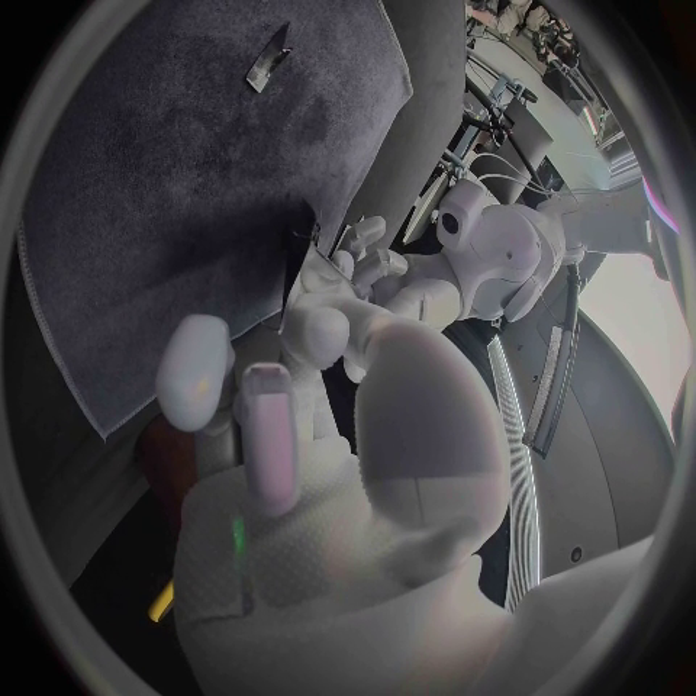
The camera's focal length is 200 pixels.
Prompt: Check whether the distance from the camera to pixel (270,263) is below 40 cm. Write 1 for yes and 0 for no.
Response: 1

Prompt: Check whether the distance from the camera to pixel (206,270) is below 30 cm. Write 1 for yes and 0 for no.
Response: 1

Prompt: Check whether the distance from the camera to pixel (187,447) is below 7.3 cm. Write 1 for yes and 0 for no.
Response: 0

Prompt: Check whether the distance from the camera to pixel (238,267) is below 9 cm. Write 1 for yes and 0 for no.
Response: 0

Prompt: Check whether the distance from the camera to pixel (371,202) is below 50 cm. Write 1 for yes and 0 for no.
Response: 1

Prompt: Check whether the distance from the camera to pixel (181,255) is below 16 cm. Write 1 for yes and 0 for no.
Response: 1

